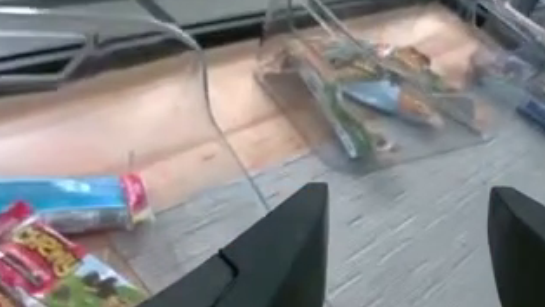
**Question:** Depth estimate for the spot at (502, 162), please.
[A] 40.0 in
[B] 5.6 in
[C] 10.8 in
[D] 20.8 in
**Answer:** [D]

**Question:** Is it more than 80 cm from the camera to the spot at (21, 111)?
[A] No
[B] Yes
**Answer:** [A]

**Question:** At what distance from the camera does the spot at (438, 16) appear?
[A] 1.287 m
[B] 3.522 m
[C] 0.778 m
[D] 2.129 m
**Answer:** [C]

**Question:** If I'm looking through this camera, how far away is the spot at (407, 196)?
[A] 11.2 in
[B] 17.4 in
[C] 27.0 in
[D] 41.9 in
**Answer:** [B]

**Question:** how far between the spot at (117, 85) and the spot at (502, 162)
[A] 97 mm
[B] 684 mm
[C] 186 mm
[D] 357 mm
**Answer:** [D]

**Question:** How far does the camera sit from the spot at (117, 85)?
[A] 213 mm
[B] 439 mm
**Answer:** [B]

